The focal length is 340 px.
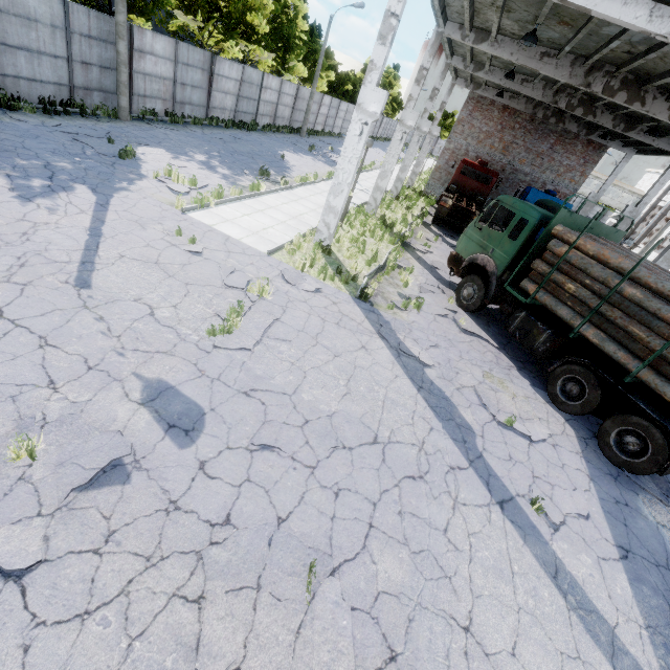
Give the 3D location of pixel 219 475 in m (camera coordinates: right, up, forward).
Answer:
(-1.54, -1.88, 4.47)

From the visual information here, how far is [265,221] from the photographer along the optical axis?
12.1 m

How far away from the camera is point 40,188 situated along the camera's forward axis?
8.69 meters

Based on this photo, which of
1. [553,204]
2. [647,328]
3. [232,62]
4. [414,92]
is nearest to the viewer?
[647,328]

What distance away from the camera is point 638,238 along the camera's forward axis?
49469 millimetres

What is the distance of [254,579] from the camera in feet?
12.2

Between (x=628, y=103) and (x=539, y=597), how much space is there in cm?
1695

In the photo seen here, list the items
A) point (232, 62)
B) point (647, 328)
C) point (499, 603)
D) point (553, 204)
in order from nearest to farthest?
point (499, 603) → point (647, 328) → point (553, 204) → point (232, 62)

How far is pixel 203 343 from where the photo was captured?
6.29 m

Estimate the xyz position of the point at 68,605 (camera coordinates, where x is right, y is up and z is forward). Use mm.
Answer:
(-2460, -2499, 3094)

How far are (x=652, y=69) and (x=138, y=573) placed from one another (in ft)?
62.0

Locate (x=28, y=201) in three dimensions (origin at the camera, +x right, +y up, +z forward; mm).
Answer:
(-7362, 3209, 8055)

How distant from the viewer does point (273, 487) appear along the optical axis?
4.59 meters

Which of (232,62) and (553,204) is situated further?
(232,62)

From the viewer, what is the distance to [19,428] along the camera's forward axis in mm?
4047

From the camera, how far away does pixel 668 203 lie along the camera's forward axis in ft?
153

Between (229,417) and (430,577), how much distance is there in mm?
3549

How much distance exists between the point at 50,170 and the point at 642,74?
20035 millimetres

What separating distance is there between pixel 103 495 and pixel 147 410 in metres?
1.25

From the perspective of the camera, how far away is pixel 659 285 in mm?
6824

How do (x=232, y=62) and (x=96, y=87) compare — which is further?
(x=232, y=62)

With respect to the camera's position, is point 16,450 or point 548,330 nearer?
point 16,450

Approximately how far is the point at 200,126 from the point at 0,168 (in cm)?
1482
